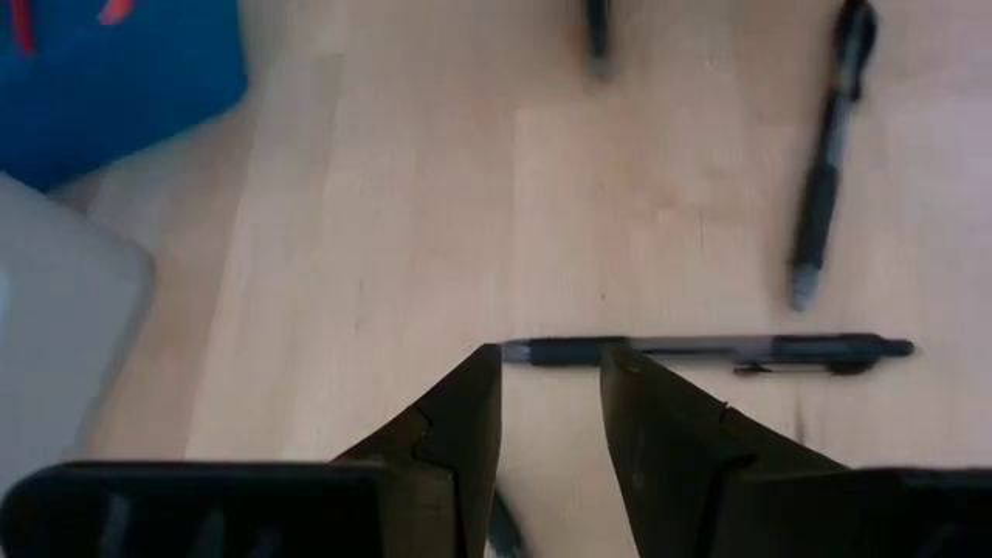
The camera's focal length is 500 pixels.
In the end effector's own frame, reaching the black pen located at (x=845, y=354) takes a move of 4 in to the right, 1 in down and 2 in forward.
